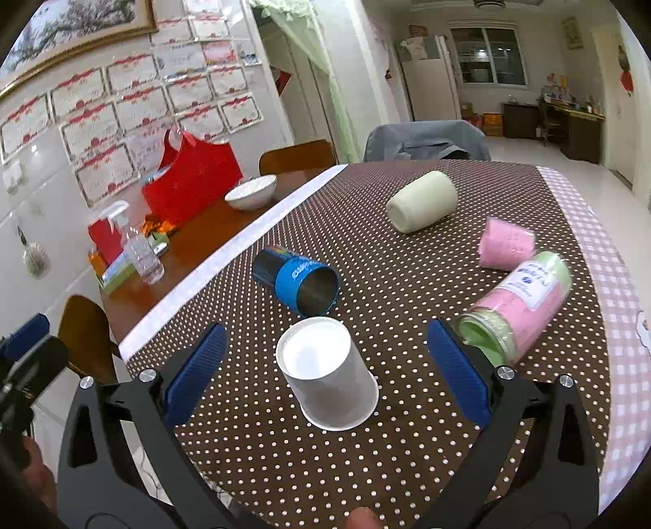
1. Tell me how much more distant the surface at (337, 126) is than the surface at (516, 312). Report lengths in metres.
2.087
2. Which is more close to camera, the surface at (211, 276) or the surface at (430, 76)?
surface at (211, 276)
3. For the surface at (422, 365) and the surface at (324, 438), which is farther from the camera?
surface at (422, 365)
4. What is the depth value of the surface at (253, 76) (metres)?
1.234
